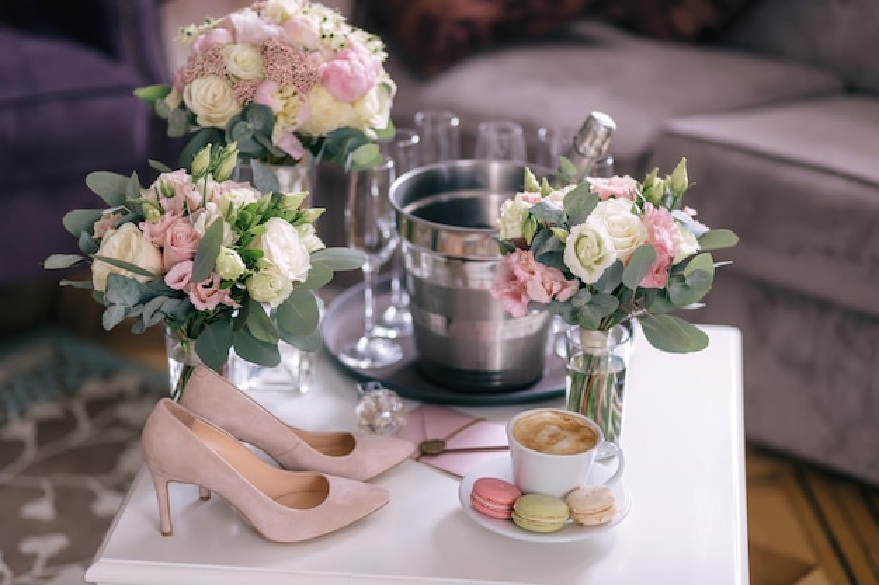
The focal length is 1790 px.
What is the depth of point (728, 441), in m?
1.710
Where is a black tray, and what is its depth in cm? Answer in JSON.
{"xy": [407, 371], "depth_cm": 183.7}
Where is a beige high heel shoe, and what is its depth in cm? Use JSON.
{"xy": [247, 480], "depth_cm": 158.8}
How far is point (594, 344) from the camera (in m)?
1.642
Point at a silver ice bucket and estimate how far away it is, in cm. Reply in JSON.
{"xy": [464, 278], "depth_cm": 173.7}
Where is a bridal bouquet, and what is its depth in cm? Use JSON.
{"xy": [205, 258], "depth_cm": 152.7}
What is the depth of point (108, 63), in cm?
250.6
